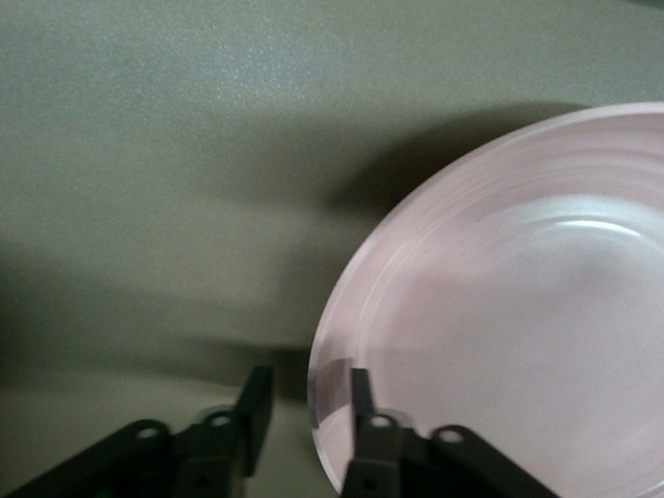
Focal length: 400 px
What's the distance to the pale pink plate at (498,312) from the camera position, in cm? I'd say 16.0 cm.
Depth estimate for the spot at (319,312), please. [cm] Around 16.2 cm.
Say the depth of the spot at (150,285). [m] Somewhere near 0.158 m.
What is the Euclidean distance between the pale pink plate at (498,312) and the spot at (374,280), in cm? Best guess: 5.4 cm.
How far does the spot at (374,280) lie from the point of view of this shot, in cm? I'd say 14.9 cm.
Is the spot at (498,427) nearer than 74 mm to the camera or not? Nope.
